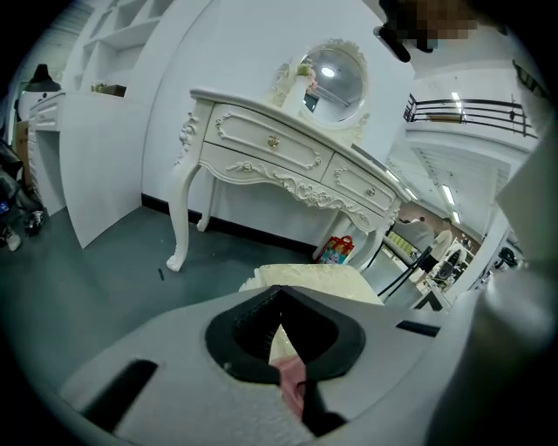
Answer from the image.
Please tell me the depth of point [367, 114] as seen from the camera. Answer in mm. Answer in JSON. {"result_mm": 612}
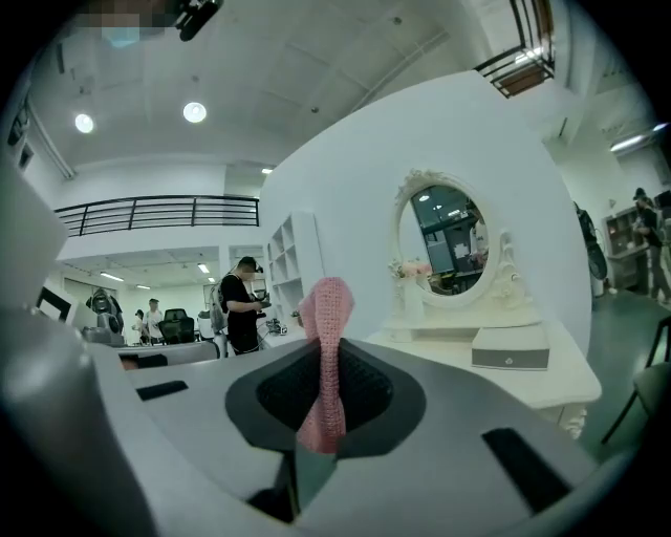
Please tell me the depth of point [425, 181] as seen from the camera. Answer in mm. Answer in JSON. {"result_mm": 680}
